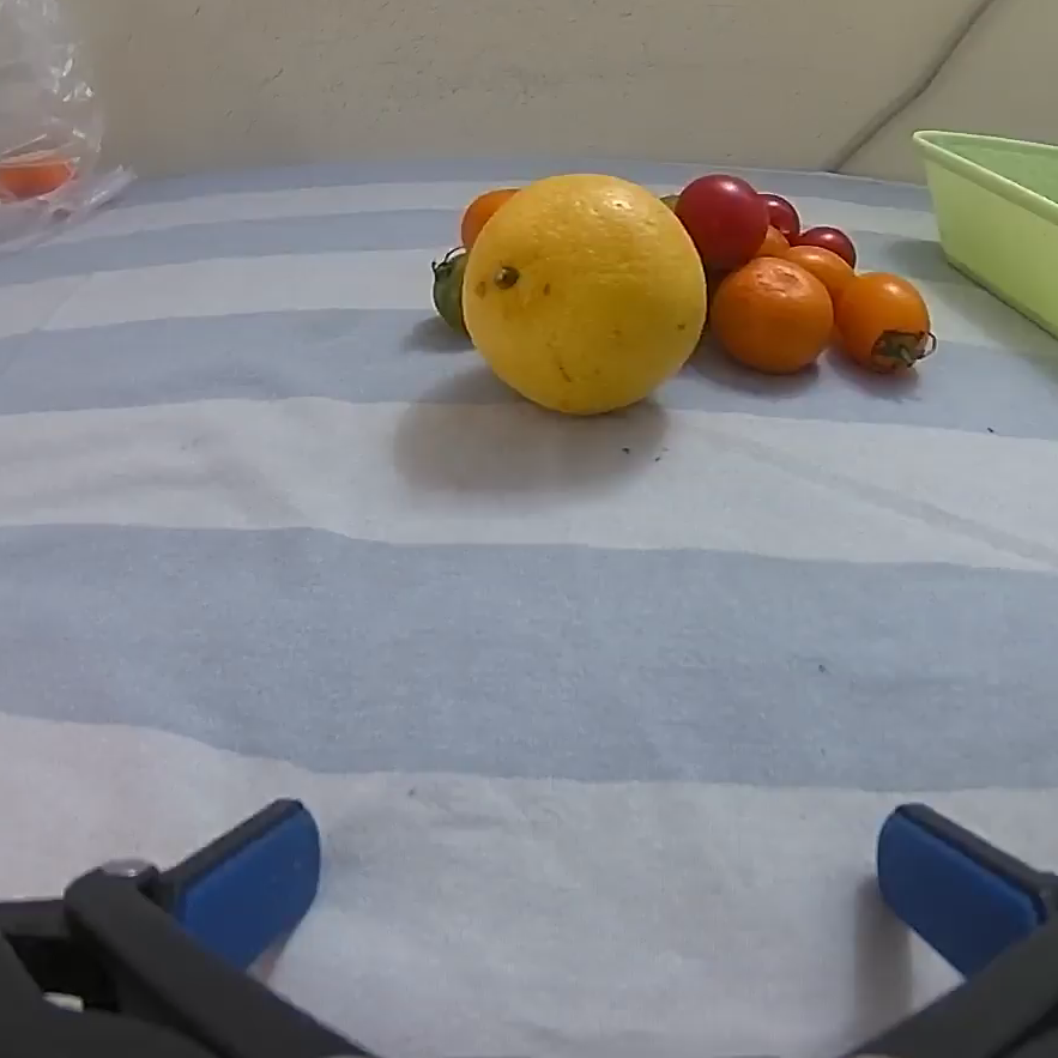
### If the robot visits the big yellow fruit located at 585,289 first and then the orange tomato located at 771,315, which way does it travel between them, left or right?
right

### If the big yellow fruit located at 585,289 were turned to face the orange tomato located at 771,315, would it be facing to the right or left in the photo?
right

